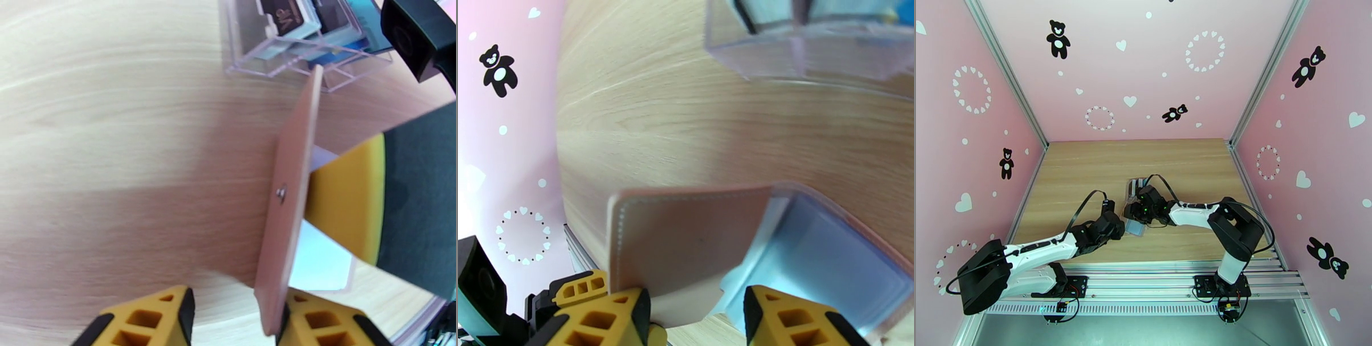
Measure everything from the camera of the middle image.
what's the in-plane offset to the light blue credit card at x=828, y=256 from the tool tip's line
5.5 centimeters right; 1.5 centimeters up.
